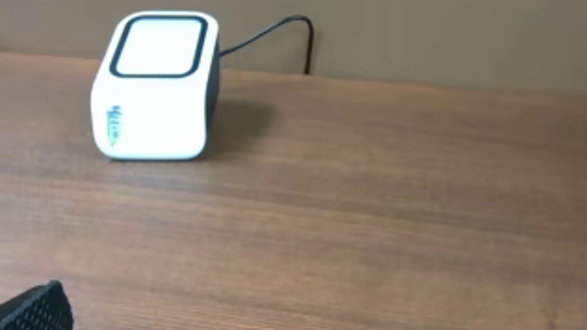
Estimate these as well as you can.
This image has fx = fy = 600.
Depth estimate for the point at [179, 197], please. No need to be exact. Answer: 0.46 m
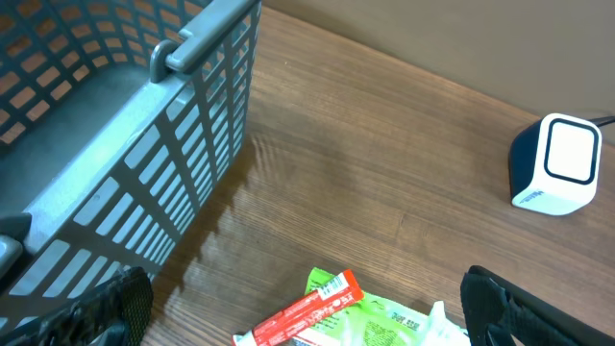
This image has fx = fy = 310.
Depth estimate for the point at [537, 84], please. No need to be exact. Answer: 0.50 m
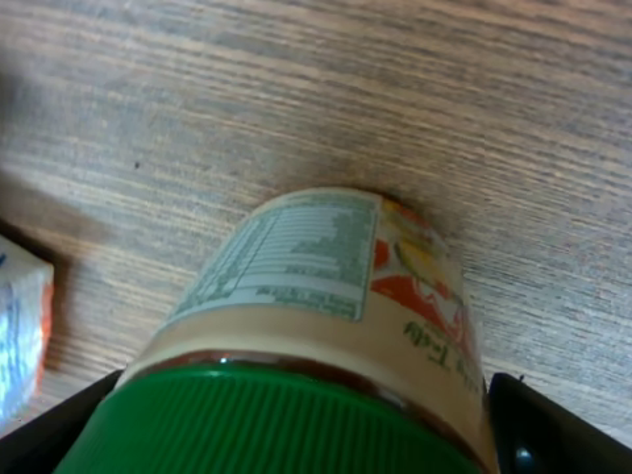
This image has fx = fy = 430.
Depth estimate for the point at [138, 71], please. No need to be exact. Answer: 0.10 m
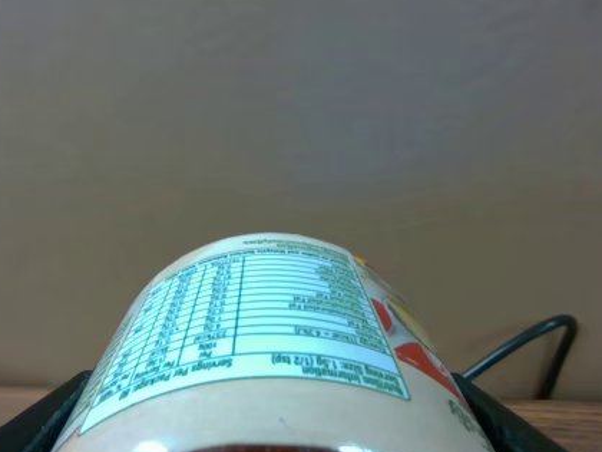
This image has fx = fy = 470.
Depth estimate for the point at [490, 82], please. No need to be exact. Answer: 0.19 m
